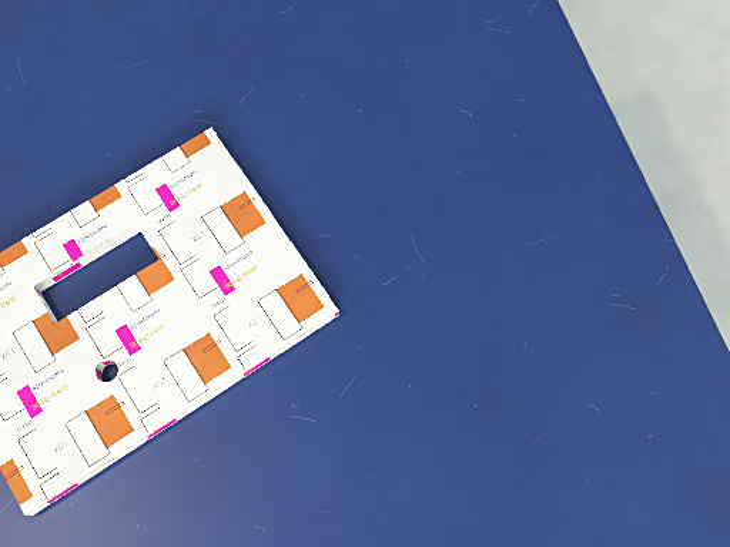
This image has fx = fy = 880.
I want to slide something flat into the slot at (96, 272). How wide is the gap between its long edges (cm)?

2.4

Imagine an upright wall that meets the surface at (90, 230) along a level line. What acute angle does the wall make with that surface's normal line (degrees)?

0

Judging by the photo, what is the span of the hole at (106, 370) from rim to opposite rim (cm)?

1.2

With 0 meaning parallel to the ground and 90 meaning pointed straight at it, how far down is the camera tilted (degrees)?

72

